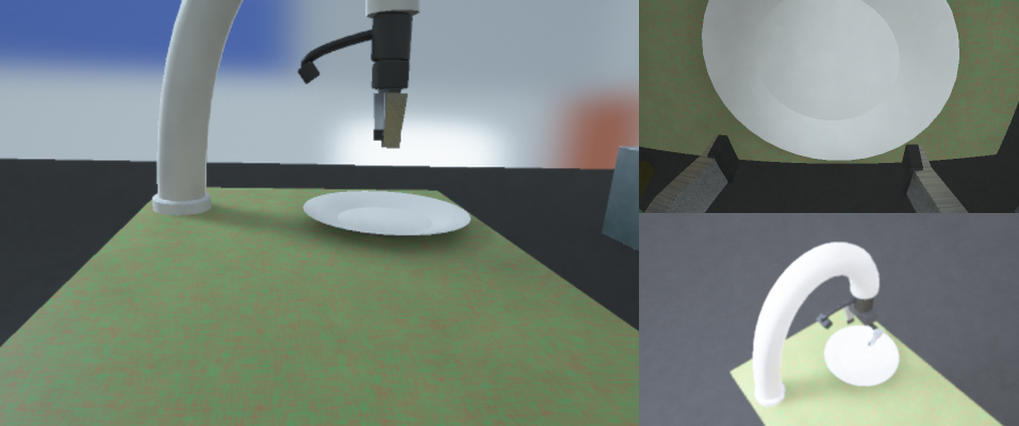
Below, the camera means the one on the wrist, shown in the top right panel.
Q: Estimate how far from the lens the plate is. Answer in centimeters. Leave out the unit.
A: 21.4
